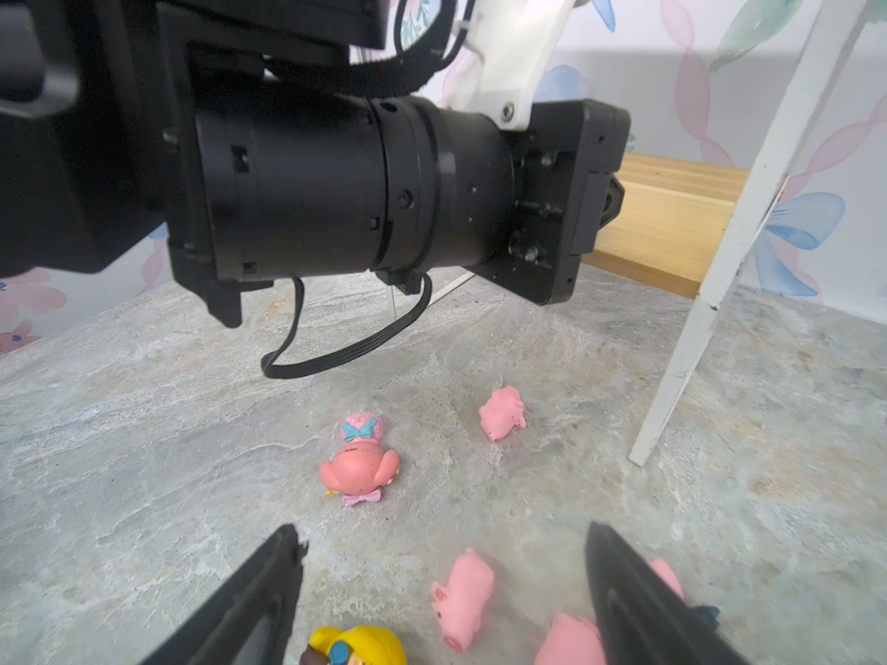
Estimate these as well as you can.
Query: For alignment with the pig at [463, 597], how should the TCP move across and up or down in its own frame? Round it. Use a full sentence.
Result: The in-plane displacement from the gripper axis to the pig at [463, 597] amounts to 1 cm right and 13 cm down.
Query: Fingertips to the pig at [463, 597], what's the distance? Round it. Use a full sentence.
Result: From the end effector fingertips to the pig at [463, 597] it is 15 cm.
